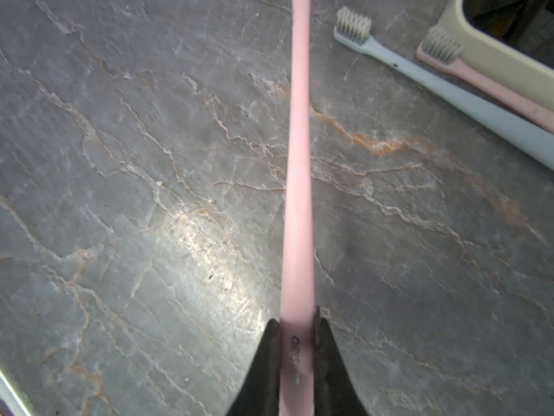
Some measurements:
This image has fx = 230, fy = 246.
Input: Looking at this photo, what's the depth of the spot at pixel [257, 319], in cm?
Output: around 14.3 cm
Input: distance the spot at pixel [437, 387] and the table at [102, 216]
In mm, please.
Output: around 223 mm
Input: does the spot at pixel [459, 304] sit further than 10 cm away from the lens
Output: yes
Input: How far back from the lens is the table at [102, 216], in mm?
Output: around 156 mm
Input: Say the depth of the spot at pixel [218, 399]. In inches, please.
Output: around 5.7 in
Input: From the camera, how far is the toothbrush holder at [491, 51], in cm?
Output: around 11.1 cm
